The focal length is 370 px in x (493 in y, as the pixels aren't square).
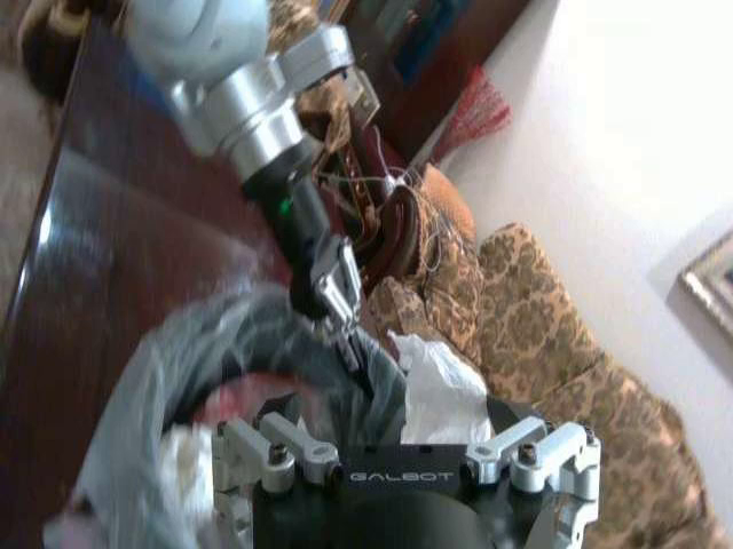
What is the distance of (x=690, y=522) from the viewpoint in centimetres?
138.2

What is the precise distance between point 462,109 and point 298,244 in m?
2.620

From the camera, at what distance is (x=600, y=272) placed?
6.682ft

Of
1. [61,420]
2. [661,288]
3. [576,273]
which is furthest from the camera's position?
[576,273]

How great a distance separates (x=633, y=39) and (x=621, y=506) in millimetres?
1965

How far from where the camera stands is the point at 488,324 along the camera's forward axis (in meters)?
2.004

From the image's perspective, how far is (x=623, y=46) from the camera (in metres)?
2.214

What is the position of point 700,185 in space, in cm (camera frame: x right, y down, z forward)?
(162.8, -35.0, 181.7)

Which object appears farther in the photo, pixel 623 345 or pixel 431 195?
pixel 431 195

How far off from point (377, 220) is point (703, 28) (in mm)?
1878

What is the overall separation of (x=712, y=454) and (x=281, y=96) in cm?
211.4

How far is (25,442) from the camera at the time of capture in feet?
1.419

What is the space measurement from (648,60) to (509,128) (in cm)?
82.0

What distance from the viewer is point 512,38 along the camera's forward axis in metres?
2.799

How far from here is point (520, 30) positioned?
2.763 m

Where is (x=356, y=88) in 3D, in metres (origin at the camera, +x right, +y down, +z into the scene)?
(-0.094, -1.032, 2.662)

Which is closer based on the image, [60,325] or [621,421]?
[60,325]

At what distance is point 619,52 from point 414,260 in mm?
1670

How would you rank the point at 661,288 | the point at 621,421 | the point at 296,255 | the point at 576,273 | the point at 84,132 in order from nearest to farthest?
the point at 296,255, the point at 84,132, the point at 621,421, the point at 661,288, the point at 576,273

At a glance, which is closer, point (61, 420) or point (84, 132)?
point (61, 420)

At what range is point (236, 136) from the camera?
30.8 cm

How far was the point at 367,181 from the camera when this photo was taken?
2213 millimetres

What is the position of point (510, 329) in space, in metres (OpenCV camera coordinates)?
(0.732, 0.194, 1.937)
